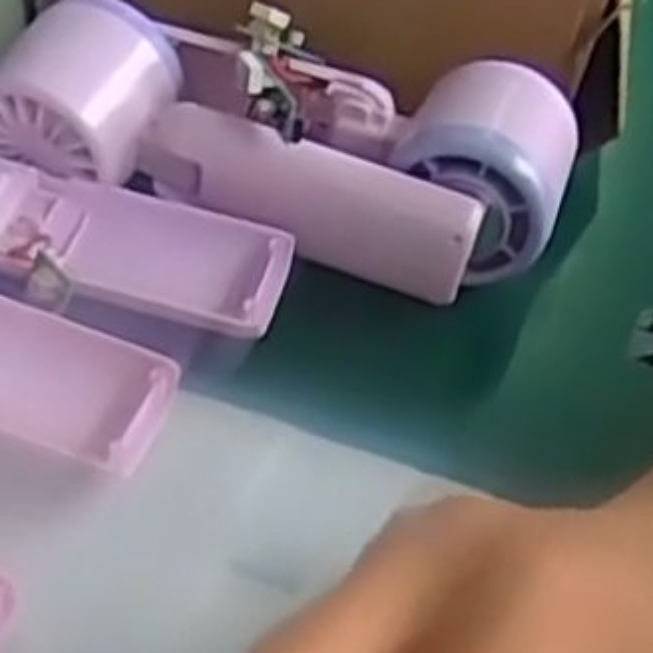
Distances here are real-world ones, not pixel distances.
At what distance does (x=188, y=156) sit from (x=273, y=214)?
0.105 ft

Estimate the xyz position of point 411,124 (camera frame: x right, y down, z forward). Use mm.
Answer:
(28, -66, 433)

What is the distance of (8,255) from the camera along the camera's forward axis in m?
0.382

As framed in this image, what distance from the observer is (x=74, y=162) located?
40.9 centimetres

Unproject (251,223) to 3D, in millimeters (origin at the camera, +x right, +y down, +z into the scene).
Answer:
(-24, -32, 407)

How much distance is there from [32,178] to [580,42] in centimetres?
18.9

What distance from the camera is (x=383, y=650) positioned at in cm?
22.7

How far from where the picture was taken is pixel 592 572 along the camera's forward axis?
23.4 centimetres

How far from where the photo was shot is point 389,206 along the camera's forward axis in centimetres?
40.2

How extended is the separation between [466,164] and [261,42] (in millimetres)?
79

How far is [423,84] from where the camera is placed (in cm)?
47.8

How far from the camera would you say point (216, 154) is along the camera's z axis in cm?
40.2

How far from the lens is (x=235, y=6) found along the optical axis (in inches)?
18.36

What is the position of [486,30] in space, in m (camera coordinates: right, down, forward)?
(0.055, -0.101, 0.455)

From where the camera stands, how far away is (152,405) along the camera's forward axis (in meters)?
0.357

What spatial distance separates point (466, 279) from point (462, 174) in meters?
0.042
